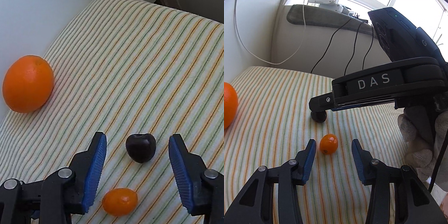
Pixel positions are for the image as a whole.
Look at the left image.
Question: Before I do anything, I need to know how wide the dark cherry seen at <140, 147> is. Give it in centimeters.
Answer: ~2.3 centimeters

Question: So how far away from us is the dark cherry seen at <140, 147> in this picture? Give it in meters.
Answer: ~0.132 meters

